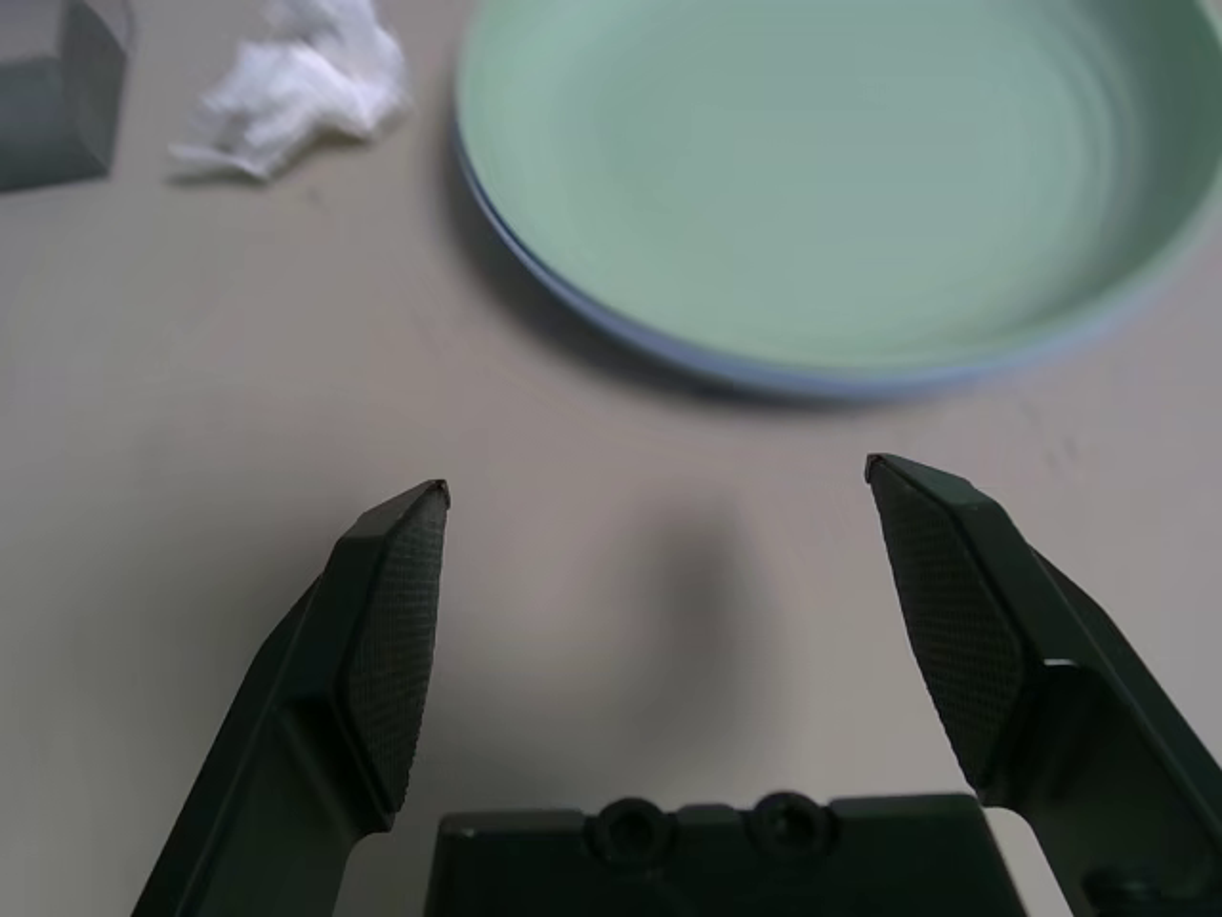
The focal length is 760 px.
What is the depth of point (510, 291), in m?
0.21
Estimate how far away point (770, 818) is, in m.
0.06
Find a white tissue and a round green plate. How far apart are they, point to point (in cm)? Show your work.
White tissue: pixel (329, 75), depth ≈ 23.4 cm
Round green plate: pixel (799, 195), depth ≈ 21.4 cm
Difference across the image ≈ 14.9 cm
Depth difference = 23.4 − 21.4 = 2.0 cm
Total distance = √(difference across the image² + depth difference²) = √(14.9² + 2.0²) = 15.0 cm
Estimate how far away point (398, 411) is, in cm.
19.6
